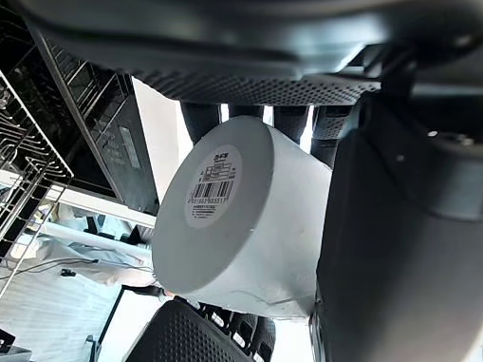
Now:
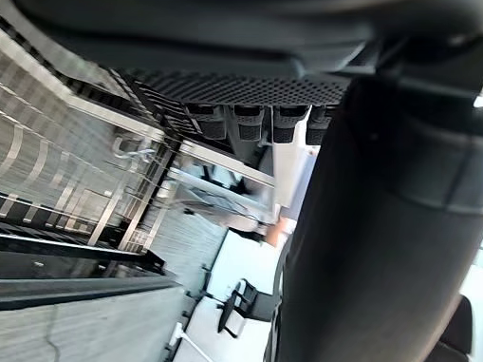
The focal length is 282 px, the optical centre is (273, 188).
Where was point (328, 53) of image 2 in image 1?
on the gripper
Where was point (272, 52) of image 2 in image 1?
on the gripper
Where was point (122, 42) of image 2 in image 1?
on the gripper
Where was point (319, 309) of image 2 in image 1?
on the gripper
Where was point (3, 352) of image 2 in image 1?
out of view
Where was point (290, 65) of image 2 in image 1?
on the gripper
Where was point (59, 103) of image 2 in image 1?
out of view
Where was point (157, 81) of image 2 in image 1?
on the gripper
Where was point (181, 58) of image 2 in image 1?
on the gripper
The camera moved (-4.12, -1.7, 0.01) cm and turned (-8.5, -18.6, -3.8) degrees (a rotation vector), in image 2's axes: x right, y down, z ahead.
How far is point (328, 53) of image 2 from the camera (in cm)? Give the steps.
In image 1: it moves with the camera, so can't triangulate
Depth ≈ 5.0 cm
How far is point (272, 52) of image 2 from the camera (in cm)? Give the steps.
In image 1: it moves with the camera, so can't triangulate
Depth ≈ 4.9 cm
